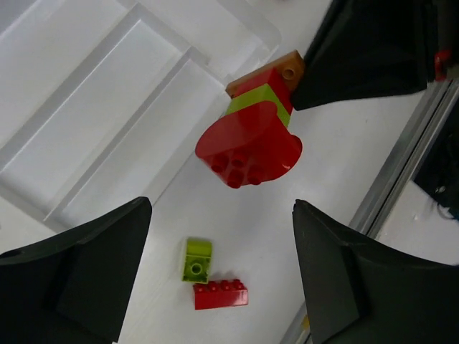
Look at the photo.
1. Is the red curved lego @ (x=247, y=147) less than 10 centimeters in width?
yes
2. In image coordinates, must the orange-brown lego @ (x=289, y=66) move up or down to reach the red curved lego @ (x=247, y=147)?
down
